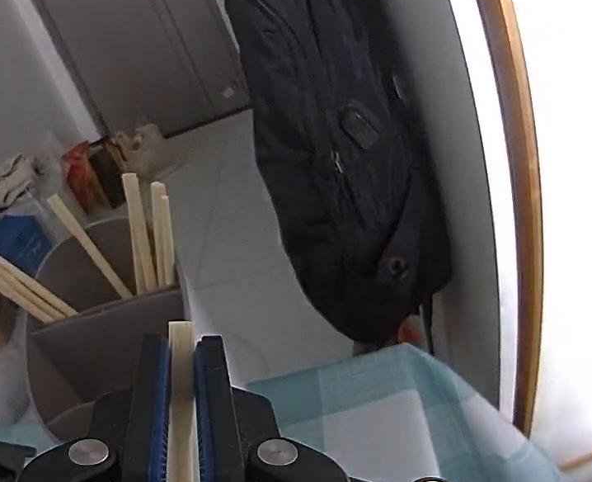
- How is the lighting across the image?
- It is uneven, with the right edge very bright and washed out while the rest is dimmer.
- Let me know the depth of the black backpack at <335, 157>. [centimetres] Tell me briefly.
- Maybe 43.4 cm.
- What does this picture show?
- A gripper holds a pale wooden stick beside a grey divided container with more sticks in it, with a black backpack hanging behind a checkered cloth.
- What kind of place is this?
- An indoor room with a tiled floor
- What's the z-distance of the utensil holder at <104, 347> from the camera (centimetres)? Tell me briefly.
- It's roughly 27.8 cm from the lens.
